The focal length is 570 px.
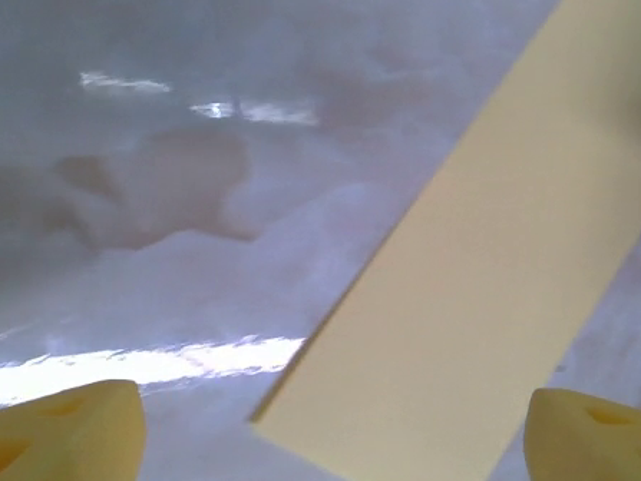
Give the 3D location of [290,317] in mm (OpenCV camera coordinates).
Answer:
(-8, 20, 149)

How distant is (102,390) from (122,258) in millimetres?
42

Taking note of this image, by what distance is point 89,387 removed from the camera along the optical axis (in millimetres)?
88

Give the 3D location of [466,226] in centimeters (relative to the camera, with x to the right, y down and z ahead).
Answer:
(4.4, -0.4, 16.9)

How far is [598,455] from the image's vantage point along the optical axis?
0.231 ft

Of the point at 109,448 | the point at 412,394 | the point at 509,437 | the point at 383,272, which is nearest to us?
the point at 109,448

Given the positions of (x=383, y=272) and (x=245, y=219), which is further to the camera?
(x=383, y=272)

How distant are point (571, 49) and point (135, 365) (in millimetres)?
153

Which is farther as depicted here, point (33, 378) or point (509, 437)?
point (509, 437)

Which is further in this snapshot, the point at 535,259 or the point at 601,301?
the point at 601,301

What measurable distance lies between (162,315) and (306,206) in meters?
0.042

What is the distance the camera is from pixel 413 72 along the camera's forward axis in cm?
14.4

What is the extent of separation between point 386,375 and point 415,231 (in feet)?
0.149

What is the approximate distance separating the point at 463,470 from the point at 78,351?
14.3 cm

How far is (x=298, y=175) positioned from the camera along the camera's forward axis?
0.137 meters

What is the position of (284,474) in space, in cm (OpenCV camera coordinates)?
(-1.0, 6.6, 16.4)

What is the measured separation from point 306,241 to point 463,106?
5.9 cm

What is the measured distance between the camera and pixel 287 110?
13.0 centimetres

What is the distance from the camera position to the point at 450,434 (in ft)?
0.641

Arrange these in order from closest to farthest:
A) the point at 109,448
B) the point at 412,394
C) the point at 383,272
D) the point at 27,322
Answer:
1. the point at 109,448
2. the point at 27,322
3. the point at 383,272
4. the point at 412,394

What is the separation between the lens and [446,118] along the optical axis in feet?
0.503

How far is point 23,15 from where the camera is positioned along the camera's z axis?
10.0 centimetres

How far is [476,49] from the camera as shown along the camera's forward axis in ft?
0.495
